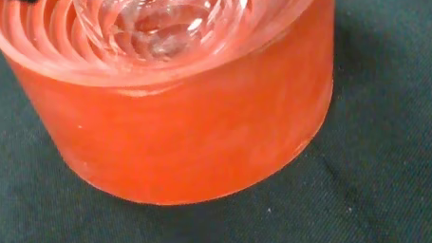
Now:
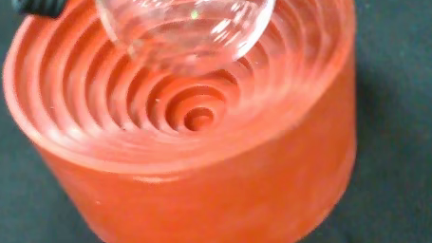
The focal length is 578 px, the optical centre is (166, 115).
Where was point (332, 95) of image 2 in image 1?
[313, 12]
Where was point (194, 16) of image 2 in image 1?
moved
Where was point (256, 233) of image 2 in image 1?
[238, 158]
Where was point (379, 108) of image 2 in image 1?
[355, 50]
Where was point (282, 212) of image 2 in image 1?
[263, 135]
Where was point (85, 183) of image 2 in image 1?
[68, 103]
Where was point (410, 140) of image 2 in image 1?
[386, 76]
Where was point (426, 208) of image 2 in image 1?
[402, 136]
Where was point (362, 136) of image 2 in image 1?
[339, 75]
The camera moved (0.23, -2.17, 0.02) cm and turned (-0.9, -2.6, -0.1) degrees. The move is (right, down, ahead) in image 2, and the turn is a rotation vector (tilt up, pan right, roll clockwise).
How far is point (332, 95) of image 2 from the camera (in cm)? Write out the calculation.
In image 1: (313, 12)
Lens distortion: small
With the camera's turn undone = (313, 12) rotated by (0.9, 2.6, 0.1) degrees = (342, 2)
Disparity in y = 2 − 95 = -93 px
Pixels from centre = 2 − 115 = -113 px
Depth = (focal length × move down − pixels from centre × move ahead) ÷ disparity = (578 × (-2.17) − (-113) × 0.02) ÷ (-93) = (-1254.26 − (-2.26)) ÷ (-93) = -1252 ÷ (-93) = 13.5 cm
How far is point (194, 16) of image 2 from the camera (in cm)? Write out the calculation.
In image 1: it moved, so can't triangulate
Depth ≈ 14.6 cm
